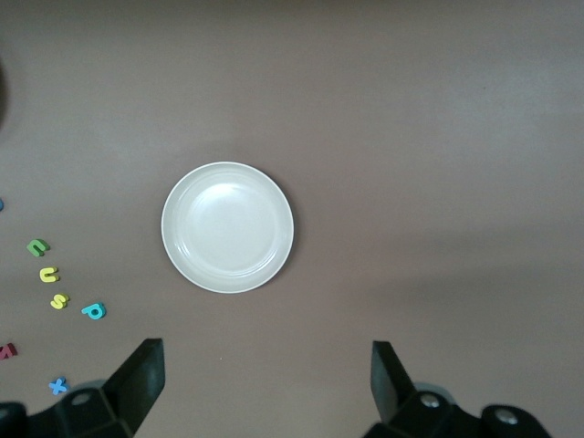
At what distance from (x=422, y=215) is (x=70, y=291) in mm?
577

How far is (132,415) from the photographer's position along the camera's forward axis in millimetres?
121

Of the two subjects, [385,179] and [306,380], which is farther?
[306,380]

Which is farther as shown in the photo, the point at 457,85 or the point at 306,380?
the point at 306,380

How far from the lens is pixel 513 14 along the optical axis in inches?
19.76

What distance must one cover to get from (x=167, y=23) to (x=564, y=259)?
70.0 cm

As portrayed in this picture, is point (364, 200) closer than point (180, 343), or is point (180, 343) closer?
point (364, 200)

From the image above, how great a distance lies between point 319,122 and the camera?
20.76 inches

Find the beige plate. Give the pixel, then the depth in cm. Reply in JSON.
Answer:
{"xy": [228, 227], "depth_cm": 54.6}

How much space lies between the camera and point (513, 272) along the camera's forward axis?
546mm

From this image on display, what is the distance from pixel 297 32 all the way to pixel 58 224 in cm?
47.5

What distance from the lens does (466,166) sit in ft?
1.736

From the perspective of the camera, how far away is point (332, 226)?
1.791 ft

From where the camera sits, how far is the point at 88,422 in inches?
3.76

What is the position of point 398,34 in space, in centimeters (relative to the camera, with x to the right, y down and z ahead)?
(15.1, -27.1, 50.9)

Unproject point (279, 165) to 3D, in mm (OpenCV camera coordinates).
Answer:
(-22, -83, 537)

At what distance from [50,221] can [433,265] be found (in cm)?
61.0

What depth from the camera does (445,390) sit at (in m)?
0.573
